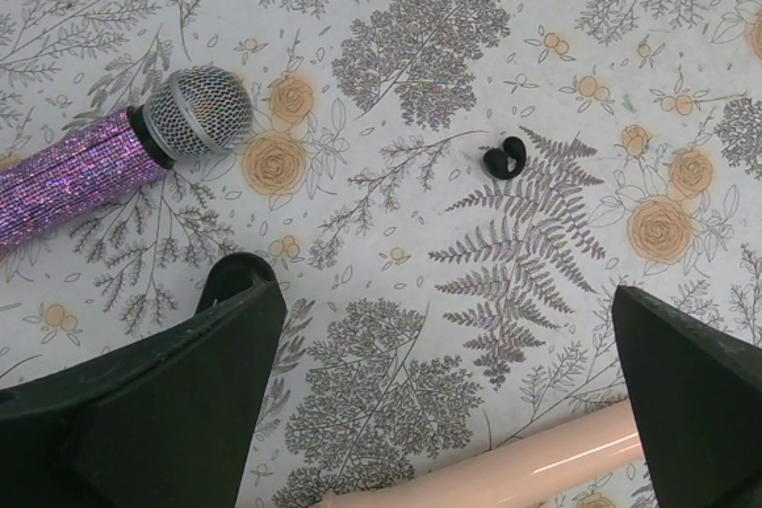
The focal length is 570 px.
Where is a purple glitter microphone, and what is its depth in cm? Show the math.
Location: (26, 202)
Edge pixels: (47, 147), (78, 215)
Size in the image = sqrt((78 - 47)**2 + (215 - 147)**2) = 75 px
Actual size ~ 3.9 cm
Depth = focal length * actual size / size in the image = 570 * 3.9 / 75 = 29.6 cm
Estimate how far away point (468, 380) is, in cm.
33.3
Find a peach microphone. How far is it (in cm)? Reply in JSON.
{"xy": [511, 471], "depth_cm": 30.0}
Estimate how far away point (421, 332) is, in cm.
33.5
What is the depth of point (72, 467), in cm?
6.8
